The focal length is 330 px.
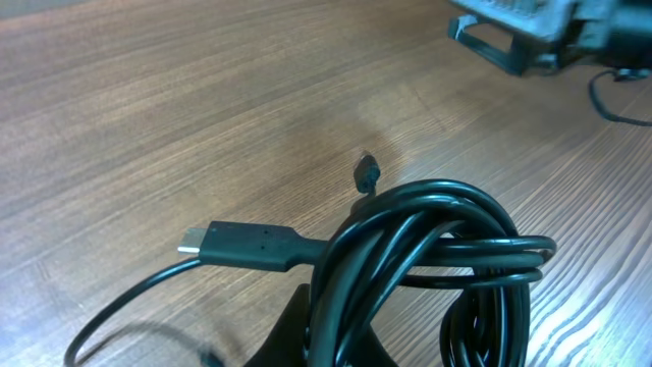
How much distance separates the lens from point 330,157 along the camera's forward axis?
376 millimetres

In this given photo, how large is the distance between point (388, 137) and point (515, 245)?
31.7 cm

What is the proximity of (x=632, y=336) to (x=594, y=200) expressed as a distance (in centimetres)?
16.6

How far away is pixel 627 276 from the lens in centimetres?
39.3

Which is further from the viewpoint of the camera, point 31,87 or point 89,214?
point 31,87

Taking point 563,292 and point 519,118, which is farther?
point 519,118

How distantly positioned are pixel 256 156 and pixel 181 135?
0.081 metres

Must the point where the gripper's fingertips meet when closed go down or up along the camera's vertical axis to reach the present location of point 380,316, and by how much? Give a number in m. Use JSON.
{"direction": "down", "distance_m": 0.091}

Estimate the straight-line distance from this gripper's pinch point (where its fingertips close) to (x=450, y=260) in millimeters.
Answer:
39

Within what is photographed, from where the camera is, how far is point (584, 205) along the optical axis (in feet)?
1.403

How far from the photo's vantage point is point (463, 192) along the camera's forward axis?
95mm

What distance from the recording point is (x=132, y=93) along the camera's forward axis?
359 mm

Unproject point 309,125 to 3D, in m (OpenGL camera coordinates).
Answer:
(-0.021, 0.069, -0.389)

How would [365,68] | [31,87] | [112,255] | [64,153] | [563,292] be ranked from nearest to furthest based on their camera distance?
[112,255] < [64,153] < [31,87] < [563,292] < [365,68]

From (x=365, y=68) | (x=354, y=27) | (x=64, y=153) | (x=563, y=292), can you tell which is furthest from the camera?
(x=354, y=27)

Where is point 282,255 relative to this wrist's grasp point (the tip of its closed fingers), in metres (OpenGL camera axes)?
(-0.014, 0.010, -0.015)

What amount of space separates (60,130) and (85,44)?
0.119 metres

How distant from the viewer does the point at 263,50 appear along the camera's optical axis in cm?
42.5

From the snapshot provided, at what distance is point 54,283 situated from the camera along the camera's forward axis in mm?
268

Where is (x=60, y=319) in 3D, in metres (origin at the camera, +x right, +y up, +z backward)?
(-0.210, -0.107, -0.259)

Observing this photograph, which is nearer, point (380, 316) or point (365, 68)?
point (380, 316)

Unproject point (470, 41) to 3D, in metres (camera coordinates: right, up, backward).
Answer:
(0.133, 0.133, -0.305)

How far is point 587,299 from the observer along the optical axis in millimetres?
368

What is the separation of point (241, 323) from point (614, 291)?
42.0 cm

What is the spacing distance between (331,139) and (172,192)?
0.590 ft

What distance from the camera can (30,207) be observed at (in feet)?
0.947

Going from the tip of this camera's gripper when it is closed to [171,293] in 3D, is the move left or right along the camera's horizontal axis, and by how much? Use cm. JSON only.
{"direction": "left", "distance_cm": 13.3}
